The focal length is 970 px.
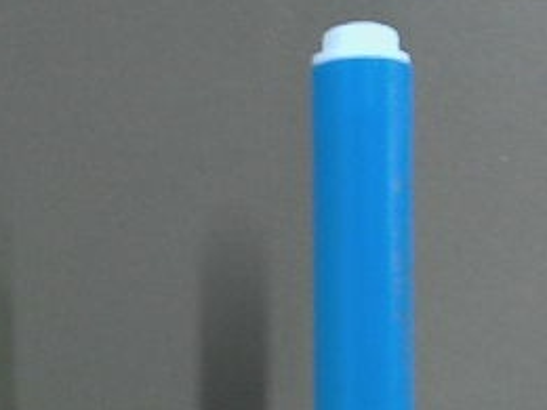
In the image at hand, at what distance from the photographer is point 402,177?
0.151 metres

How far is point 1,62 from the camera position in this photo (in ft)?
0.755

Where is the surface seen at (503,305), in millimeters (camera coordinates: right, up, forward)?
(54, -24, 226)

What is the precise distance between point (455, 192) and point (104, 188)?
0.083 metres

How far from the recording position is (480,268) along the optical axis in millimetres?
227

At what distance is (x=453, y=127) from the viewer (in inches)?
8.95

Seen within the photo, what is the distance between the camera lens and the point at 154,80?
0.752 ft

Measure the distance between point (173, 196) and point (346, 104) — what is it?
8.7 centimetres

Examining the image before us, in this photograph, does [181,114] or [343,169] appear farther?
[181,114]

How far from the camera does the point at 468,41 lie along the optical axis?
0.228 metres

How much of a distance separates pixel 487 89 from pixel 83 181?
0.320ft

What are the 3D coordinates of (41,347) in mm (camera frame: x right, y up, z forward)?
(-54, -34, 228)

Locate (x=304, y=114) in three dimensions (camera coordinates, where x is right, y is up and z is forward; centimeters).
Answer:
(0.7, 2.1, 22.8)

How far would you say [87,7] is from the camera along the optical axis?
230 mm

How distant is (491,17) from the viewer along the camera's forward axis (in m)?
0.228

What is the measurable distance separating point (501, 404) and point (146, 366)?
0.273ft

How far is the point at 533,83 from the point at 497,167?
22mm

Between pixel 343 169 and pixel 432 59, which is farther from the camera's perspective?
pixel 432 59

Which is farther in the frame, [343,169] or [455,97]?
[455,97]

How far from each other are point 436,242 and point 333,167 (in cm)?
8.3

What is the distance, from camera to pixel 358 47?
0.150 meters
